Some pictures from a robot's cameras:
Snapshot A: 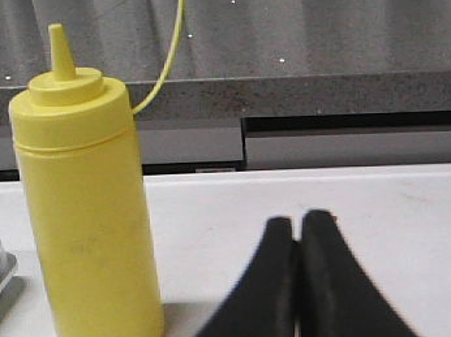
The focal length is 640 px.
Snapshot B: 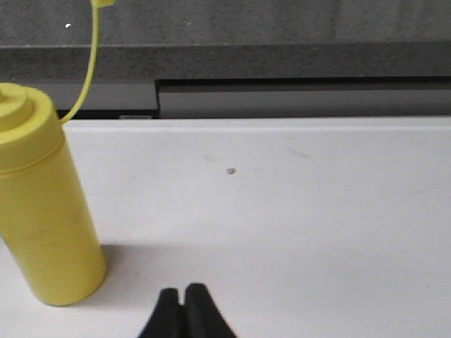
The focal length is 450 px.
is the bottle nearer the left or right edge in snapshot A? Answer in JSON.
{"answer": "left"}
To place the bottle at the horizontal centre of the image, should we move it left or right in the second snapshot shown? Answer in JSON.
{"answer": "right"}
